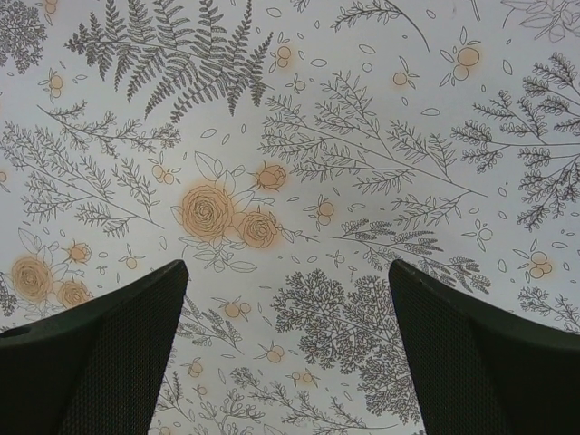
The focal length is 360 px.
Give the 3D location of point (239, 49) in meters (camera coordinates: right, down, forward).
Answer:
(-0.035, -0.118, 0.243)

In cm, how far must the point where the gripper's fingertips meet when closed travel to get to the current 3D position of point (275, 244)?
11.1

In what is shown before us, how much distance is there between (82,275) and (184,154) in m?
0.136

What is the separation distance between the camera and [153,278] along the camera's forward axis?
0.119m

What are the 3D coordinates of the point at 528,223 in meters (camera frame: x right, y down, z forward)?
(0.155, 0.001, 0.229)

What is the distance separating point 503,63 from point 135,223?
0.909 feet

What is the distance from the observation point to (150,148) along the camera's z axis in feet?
0.869

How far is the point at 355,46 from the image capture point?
0.756ft

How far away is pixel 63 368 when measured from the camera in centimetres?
7.0

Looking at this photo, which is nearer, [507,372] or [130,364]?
[507,372]

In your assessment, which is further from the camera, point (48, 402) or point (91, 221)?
point (91, 221)

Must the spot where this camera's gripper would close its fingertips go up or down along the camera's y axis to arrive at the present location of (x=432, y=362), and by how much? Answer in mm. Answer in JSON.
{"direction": "down", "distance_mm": 22}

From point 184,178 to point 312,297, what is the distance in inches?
5.09

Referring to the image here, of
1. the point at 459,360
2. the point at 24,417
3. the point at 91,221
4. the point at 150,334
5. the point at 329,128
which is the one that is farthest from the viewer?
the point at 91,221

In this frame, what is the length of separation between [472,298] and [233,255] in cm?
19.1

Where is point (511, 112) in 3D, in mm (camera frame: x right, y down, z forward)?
(139, -68, 221)

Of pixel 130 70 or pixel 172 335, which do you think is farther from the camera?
pixel 130 70

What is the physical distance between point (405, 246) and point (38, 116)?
0.296m

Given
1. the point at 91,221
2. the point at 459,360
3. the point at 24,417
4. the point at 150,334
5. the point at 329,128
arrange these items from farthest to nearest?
the point at 91,221 → the point at 329,128 → the point at 150,334 → the point at 459,360 → the point at 24,417

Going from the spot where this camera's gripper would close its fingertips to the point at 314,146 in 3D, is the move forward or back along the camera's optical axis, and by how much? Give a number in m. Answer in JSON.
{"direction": "forward", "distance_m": 0.095}

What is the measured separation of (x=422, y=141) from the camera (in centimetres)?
23.2

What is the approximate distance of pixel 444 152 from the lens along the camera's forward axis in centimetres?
23.1

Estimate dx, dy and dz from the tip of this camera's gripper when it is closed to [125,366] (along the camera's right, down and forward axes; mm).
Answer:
(-43, 20, -54)

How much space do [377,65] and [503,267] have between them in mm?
157

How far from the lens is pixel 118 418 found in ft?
0.298

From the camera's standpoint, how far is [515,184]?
0.743ft

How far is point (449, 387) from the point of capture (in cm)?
9.3
